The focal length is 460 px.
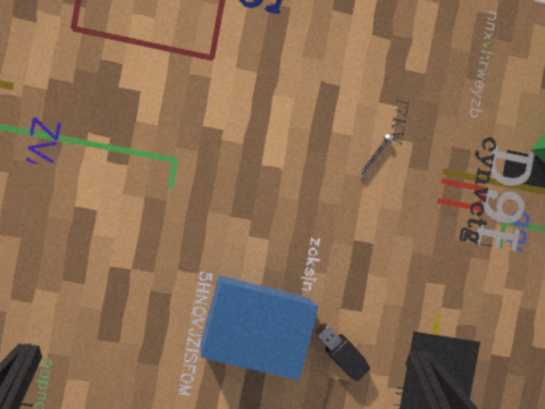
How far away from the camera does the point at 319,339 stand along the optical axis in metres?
0.260

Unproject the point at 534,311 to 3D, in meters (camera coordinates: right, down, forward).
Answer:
(0.153, 0.063, 0.283)

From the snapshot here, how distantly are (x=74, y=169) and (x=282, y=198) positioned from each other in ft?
0.367

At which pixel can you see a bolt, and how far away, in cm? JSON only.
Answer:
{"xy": [377, 153], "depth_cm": 25.9}

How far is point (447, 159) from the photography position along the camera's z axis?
27.0 centimetres

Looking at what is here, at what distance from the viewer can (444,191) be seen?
10.65 inches

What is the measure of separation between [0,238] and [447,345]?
25.5 cm

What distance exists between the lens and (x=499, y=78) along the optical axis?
0.901ft

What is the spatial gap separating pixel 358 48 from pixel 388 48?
0.058ft

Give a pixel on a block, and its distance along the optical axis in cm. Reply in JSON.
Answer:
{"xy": [258, 327], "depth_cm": 23.2}

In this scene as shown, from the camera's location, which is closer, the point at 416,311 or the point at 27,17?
the point at 27,17

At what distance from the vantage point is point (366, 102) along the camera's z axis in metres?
0.261

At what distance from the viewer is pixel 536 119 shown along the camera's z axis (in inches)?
11.00

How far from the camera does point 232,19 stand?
0.246 m

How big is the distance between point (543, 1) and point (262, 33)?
0.544ft

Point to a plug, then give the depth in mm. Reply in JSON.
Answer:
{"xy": [343, 352], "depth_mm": 249}

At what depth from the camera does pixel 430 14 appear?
0.266 metres

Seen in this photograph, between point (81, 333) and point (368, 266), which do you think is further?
point (368, 266)

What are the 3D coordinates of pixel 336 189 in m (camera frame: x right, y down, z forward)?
(0.035, -0.009, 0.259)
